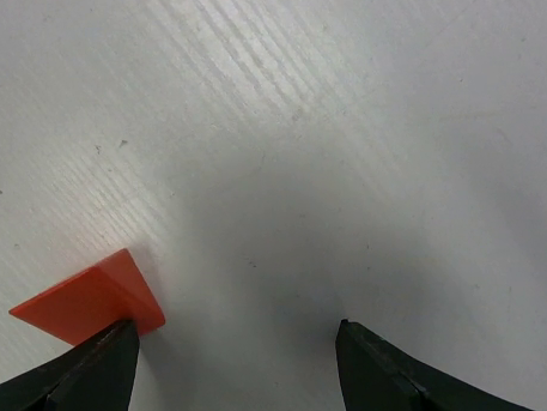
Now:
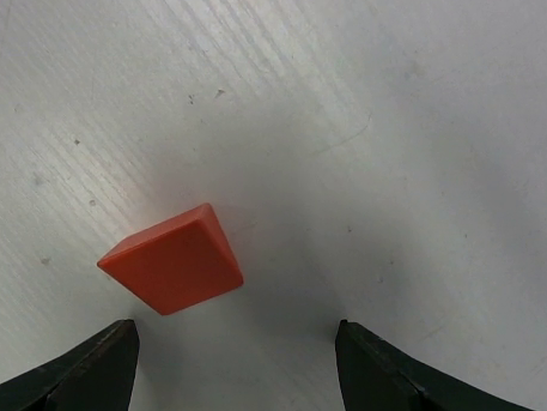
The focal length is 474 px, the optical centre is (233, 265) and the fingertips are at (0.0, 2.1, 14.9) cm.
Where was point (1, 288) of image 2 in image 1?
out of view
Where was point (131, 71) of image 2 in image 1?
[43, 126]
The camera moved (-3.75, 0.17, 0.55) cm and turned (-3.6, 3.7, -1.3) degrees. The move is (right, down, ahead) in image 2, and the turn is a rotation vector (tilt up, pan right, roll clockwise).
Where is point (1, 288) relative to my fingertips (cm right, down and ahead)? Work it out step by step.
Same point in image 1: out of view, so can't triangulate
Depth by eye ≈ 15.0 cm
Right of the camera = (x - centre x) × depth / focal length = (1 - 233) × 15.0 / 474 = -7.3 cm
Down from the camera = (y - centre y) × depth / focal length = (288 - 265) × 15.0 / 474 = 0.7 cm
Offset = (right, down, depth) - fingertips = (-7.3, 0.7, 15.0) - (0.0, 2.1, 14.9) = (-7.3, -1.4, 0.1) cm
Is that point where the fingertips would close? no
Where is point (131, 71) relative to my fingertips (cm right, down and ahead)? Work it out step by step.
Same point in image 1: (43, 126)
Lens distortion: small
Without the rotation = (43, 126) rotated by (3.6, -3.7, 1.3) degrees = (6, 84)
Parallax in x = 6 - 131 = -125 px
Pixels from centre = 6 - 233 = -227 px
Depth = (focal length × move right - pixels from centre × move ahead) / parallax = (474 × (-3.75) - (-227) × 0.55) / (-125) = (-1777.5 - (-124.85)) / (-125) = -1652.65 / (-125) = 13.2 cm
Right of the camera = (x - centre x) × depth / focal length = (131 - 233) × 13.2 / 474 = -2.8 cm
Down from the camera = (y - centre y) × depth / focal length = (71 - 265) × 13.2 / 474 = -5.4 cm
Offset = (right, down, depth) - fingertips = (-2.8, -5.4, 13.2) - (0.0, 2.1, 14.9) = (-2.8, -7.5, -1.7) cm
Is that point where the fingertips would close? no
